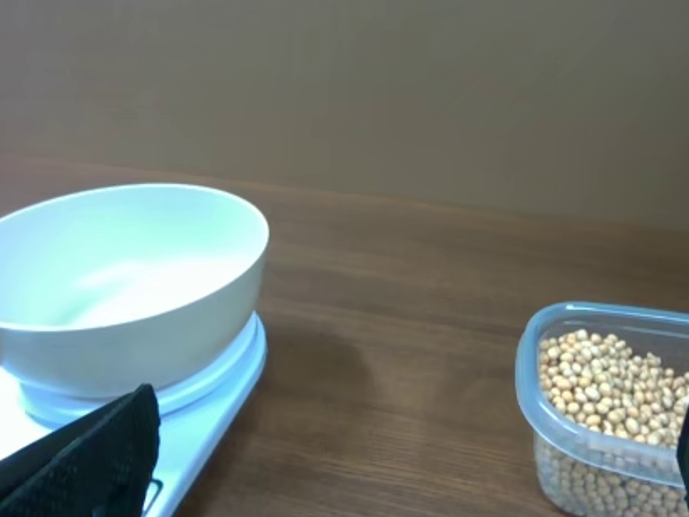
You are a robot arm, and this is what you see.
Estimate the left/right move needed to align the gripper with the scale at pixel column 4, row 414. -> 229 mm left
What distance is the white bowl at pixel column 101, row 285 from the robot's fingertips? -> about 348 mm
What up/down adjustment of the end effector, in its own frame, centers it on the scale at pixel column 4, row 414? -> 145 mm down
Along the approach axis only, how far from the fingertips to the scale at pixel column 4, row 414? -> about 150 mm
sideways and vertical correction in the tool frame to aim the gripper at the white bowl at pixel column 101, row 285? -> 219 mm left / 119 mm down
